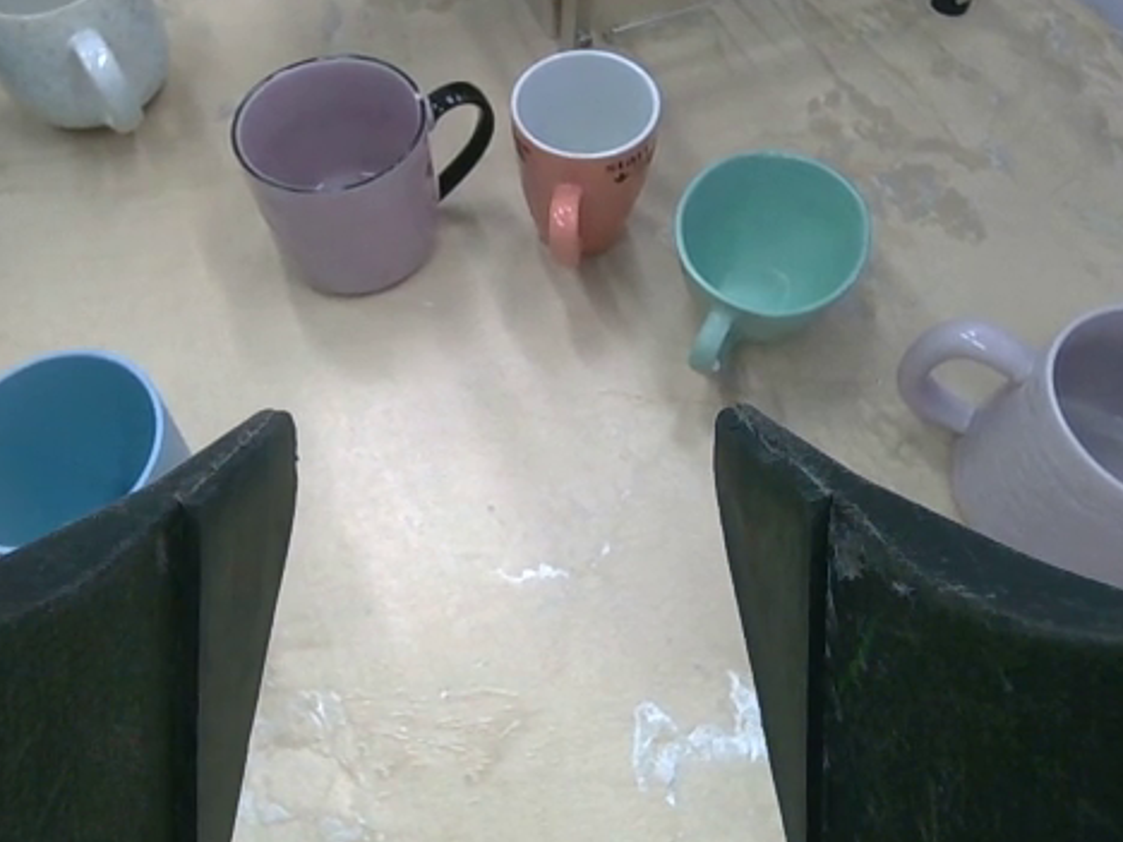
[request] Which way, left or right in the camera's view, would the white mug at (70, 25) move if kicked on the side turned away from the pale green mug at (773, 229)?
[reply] right
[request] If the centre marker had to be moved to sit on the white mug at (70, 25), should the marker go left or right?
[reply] left
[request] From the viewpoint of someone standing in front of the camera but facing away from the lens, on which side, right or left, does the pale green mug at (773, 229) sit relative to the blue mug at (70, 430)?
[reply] right
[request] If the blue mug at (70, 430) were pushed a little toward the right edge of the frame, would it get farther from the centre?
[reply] no
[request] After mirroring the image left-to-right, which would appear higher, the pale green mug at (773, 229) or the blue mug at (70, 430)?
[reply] the pale green mug
